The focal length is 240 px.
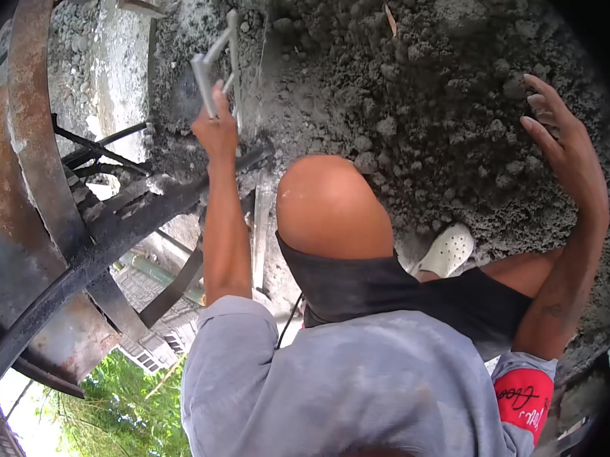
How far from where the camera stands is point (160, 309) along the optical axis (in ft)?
1.672

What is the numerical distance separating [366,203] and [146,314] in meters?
0.599

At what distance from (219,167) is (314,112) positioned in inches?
12.62

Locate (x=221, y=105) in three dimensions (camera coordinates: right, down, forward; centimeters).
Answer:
(-12.0, -18.7, 29.9)

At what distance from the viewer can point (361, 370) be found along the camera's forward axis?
7.47 inches

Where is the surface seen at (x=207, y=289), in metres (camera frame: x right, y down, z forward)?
(-0.154, 0.095, 0.338)

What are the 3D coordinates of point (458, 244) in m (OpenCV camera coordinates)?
(0.387, 0.033, 0.493)

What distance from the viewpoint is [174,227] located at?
109.5cm

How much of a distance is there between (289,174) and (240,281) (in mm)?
213

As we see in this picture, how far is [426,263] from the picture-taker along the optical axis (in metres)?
0.548

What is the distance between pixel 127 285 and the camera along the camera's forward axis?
134.3 centimetres

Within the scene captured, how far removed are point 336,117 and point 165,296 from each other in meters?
0.648

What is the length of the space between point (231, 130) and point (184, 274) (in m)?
0.463

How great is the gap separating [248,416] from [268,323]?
140mm

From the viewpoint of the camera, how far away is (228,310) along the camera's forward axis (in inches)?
10.32

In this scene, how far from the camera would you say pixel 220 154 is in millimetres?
345

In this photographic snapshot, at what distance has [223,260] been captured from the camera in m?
0.345

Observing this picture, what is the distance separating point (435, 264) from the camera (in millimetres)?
518
